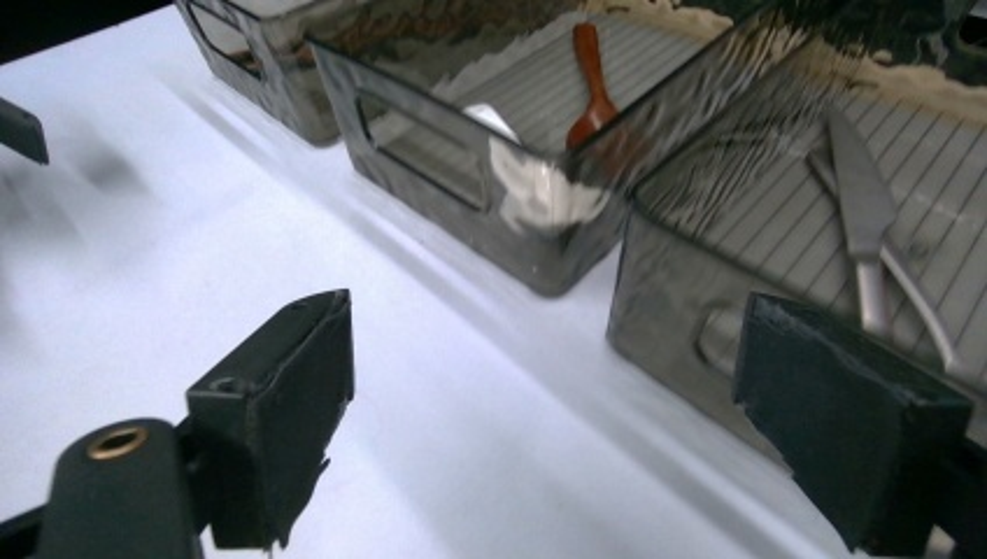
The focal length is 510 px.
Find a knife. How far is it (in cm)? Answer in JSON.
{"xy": [869, 210], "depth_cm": 23.4}
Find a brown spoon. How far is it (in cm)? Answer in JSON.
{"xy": [597, 110], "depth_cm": 27.7}
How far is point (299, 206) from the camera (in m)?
0.271
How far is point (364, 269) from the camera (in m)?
0.238
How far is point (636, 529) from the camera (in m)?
0.160
